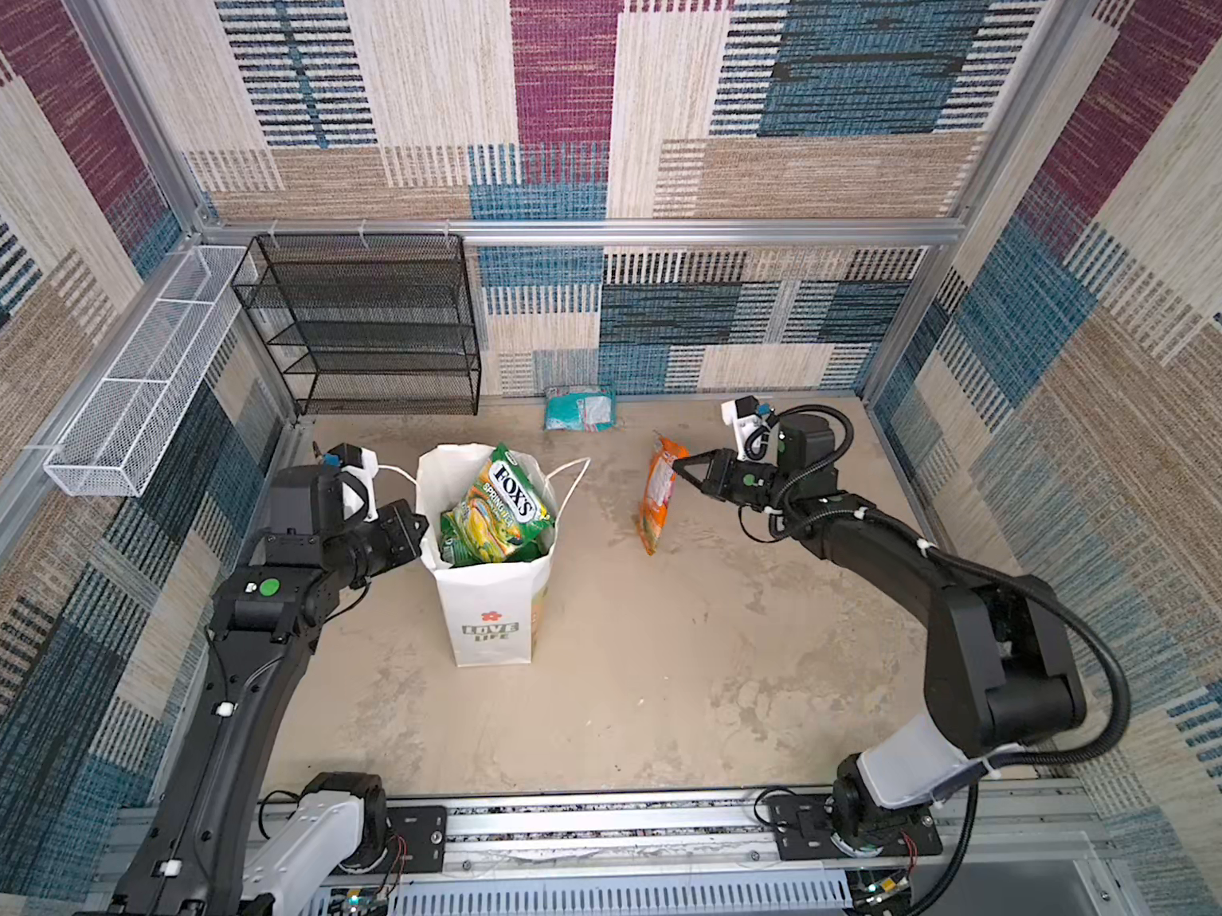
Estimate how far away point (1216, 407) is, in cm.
61.4
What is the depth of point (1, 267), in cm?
61.9
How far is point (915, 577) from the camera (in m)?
0.542
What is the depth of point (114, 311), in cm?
78.4
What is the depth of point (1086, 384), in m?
0.764
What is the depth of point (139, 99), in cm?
79.7
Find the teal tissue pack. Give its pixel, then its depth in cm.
(562, 410), 118.7 cm
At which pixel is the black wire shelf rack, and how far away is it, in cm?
(354, 323), 112.5 cm
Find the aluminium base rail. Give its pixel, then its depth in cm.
(1064, 861), 75.0 cm
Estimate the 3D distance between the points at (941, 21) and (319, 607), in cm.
101.6
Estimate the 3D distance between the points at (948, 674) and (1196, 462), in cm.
41.7
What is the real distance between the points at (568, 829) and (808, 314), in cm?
95.9
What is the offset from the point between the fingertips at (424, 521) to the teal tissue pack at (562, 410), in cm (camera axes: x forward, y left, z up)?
43.8, -17.5, 17.2
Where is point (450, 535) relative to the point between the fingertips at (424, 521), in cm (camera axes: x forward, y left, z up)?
11.3, -1.3, -3.2
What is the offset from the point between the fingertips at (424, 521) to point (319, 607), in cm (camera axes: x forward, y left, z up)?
-24.3, 3.4, -4.7
